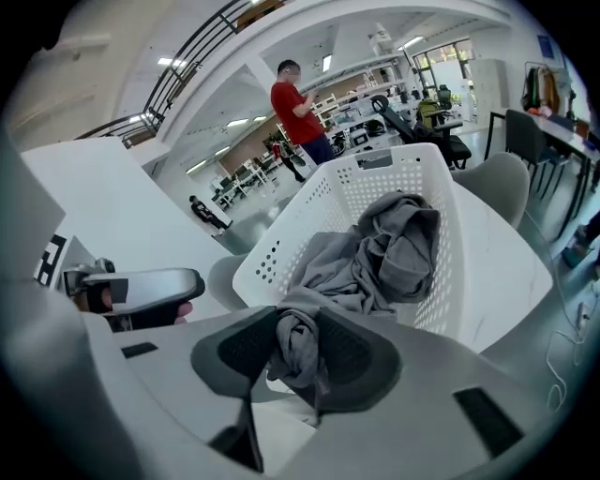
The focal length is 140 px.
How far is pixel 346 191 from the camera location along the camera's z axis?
0.377m

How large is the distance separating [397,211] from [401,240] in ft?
0.187

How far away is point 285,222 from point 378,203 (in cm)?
19.0

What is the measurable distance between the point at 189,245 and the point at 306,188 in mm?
1247

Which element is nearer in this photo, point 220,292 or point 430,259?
point 430,259

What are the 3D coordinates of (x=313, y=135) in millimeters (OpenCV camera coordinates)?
(140, -1038, 1240)

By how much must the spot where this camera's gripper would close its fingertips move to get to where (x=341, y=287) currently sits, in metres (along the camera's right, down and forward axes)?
(0.065, 0.014, 0.079)

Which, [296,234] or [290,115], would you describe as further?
[290,115]

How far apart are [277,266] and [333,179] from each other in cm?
27.3

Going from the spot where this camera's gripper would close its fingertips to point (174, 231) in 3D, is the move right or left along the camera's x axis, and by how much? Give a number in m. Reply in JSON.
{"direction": "left", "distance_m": 1.050}

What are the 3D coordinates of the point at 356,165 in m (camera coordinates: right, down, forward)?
(0.138, -0.177, 0.308)

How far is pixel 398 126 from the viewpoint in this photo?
0.903m

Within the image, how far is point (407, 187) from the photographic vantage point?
0.896ft

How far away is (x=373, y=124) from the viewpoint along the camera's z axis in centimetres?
191.3

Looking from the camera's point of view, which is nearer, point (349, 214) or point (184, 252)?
point (349, 214)

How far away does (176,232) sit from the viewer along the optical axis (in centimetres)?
98.6

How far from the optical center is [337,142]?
218.7 cm

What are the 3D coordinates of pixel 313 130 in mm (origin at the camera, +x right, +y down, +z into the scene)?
(139, -1072, 1207)

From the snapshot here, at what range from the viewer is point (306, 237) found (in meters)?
0.317

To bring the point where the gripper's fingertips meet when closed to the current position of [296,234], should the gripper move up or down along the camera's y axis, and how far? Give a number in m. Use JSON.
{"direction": "up", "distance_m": 0.061}

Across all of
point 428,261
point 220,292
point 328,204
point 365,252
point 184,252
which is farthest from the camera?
point 184,252

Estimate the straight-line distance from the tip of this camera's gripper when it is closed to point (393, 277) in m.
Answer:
0.153

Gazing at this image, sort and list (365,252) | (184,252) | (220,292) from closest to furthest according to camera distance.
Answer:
(365,252), (220,292), (184,252)

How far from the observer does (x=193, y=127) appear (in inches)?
104.95

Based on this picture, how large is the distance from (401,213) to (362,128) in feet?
8.668

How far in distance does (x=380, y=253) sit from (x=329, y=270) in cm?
8.4

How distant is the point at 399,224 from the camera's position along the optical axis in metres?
0.195
